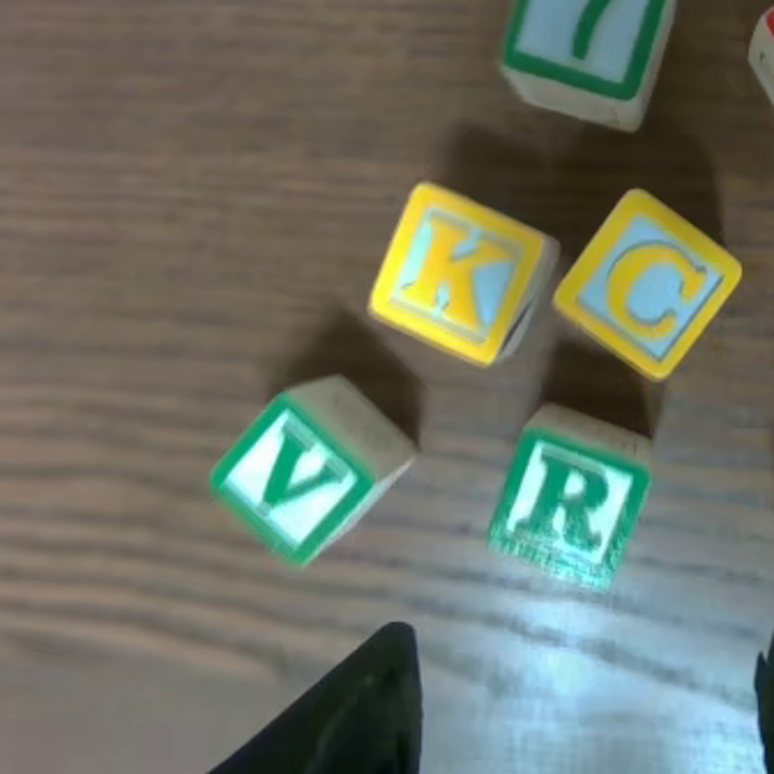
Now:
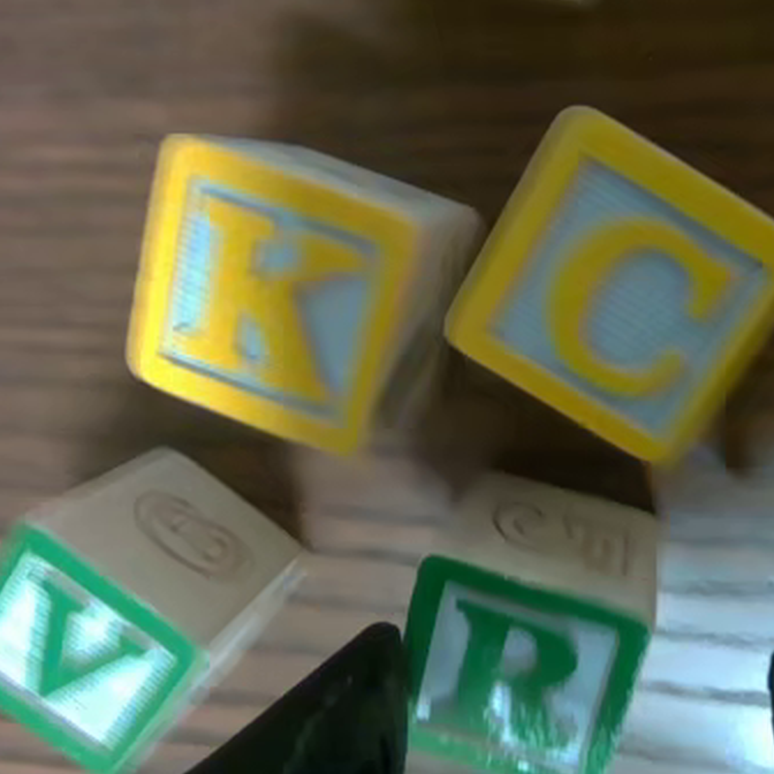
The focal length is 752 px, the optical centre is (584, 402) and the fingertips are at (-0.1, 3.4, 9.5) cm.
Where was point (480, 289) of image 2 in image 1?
[574, 275]
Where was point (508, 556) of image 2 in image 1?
[572, 432]
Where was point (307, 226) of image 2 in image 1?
[483, 236]
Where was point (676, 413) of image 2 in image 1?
[671, 348]
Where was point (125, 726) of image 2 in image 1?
[315, 530]
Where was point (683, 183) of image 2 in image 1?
[685, 230]
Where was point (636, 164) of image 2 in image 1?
[662, 218]
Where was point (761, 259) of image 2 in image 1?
[721, 272]
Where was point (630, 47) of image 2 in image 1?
[659, 158]
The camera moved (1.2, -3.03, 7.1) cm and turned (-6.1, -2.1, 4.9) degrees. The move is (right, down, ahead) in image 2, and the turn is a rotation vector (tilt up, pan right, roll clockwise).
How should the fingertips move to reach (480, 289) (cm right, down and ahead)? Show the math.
Match in image 1: (574, 275)
Lens distortion: small
With the camera's turn undone = (574, 275) rotated by (6.1, 2.1, -4.9) degrees = (587, 191)
Disparity in x = 587 - 480 = 107 px
Pixels from centre = 587 - 584 = 3 px
Depth = (focal length * move right - pixels from centre * move ahead) / disparity = (752 * 1.2 - 3 * 7.1) / 107 = (902.4 - 21.3) / 107 = 881.1 / 107 = 8.2 cm
Right of the camera = (x - centre x) * depth / focal length = (480 - 584) * 8.2 / 752 = -1.1 cm
Down from the camera = (y - centre y) * depth / focal length = (289 - 402) * 8.2 / 752 = -1.2 cm
Offset = (right, down, depth) - fingertips = (-1.1, -1.2, 8.2) - (-0.1, 3.4, 9.5) = (-1.0, -4.6, -1.3) cm
Between the fingers? no
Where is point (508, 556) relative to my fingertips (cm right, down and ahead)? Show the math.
Match in image 1: (572, 432)
Lens distortion: small
With the camera's turn undone = (572, 432) rotated by (6.1, 2.1, -4.9) degrees = (599, 352)
Disparity in y = 352 - 556 = -204 px
Pixels from centre = 352 - 402 = -50 px
Depth = (focal length * move down - pixels from centre * move ahead) / disparity = (752 * (-3.03) - (-50) * 7.1) / (-204) = (-2278.56 - (-355)) / (-204) = -1923.56 / (-204) = 9.4 cm
Right of the camera = (x - centre x) * depth / focal length = (508 - 584) * 9.4 / 752 = -0.9 cm
Down from the camera = (y - centre y) * depth / focal length = (556 - 402) * 9.4 / 752 = 1.9 cm
Offset = (right, down, depth) - fingertips = (-0.9, 1.9, 9.4) - (-0.1, 3.4, 9.5) = (-0.8, -1.5, -0.1) cm
Between the fingers? maybe
